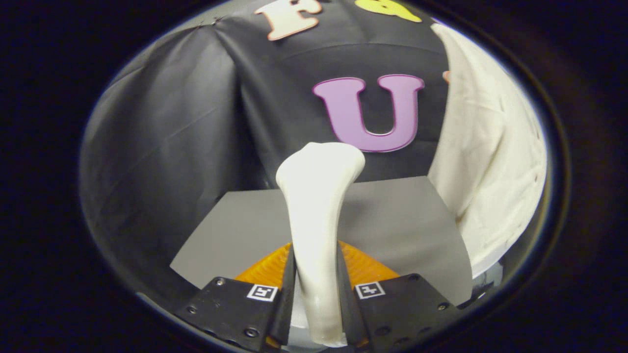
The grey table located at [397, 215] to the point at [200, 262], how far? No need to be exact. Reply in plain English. 0.37 meters or so.
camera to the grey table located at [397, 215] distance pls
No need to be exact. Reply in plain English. It's about 0.23 meters away.
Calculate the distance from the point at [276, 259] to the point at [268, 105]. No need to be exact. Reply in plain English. ~0.52 meters
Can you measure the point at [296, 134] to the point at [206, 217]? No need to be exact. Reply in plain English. Looks like 0.42 meters.
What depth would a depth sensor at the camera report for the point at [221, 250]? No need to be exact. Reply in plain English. The camera is 0.23 meters from the point at [221, 250].
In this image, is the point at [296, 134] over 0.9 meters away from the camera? no
